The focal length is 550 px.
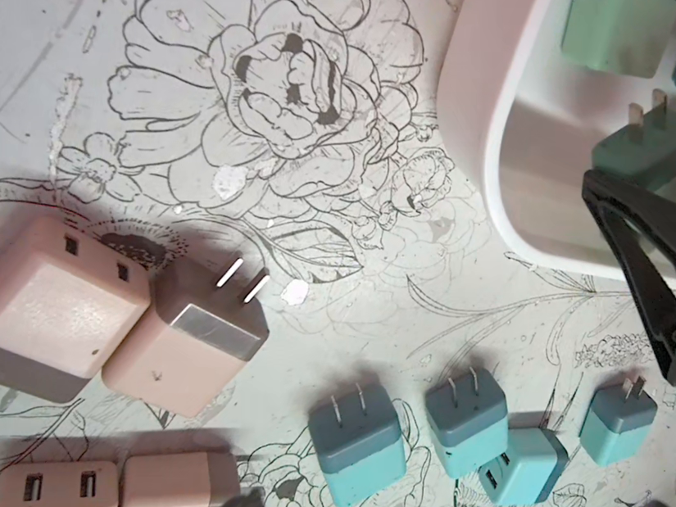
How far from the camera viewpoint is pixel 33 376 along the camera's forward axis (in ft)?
0.67

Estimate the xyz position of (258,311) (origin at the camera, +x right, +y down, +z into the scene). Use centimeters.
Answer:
(-2.9, 2.1, 23.4)

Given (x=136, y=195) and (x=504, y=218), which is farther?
(x=136, y=195)

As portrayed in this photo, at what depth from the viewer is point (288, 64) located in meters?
0.20

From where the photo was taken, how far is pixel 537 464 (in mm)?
333

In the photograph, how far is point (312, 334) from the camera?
0.27 m

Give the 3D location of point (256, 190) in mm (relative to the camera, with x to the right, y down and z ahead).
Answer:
(-29, -23, 224)

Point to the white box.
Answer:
(474, 79)

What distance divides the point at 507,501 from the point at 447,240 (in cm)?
18.0

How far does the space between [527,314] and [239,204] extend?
0.572 feet

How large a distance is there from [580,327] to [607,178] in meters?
0.15

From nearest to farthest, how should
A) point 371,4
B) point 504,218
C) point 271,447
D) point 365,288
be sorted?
point 504,218
point 371,4
point 365,288
point 271,447

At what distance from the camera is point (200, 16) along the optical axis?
190mm

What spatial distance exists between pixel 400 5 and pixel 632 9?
9.5 cm

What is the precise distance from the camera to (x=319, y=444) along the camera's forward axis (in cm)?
27.3

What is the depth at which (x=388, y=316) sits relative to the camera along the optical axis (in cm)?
27.4

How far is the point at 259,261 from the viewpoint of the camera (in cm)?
24.0

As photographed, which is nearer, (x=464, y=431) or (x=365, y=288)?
(x=365, y=288)
